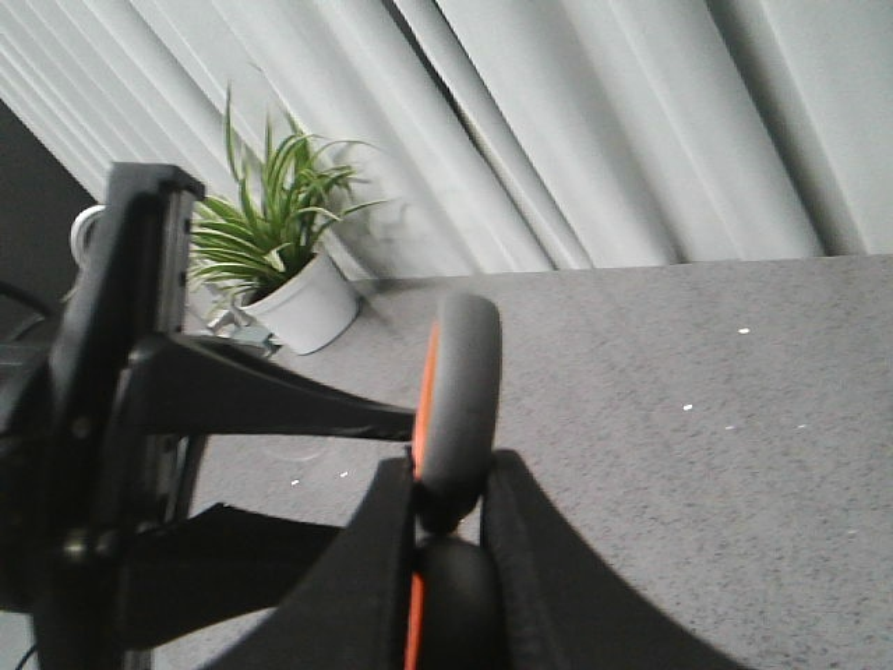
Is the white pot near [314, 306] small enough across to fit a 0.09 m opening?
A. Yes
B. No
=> B
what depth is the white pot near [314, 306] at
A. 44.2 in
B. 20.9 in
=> A
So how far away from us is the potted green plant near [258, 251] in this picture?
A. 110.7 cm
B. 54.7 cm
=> A
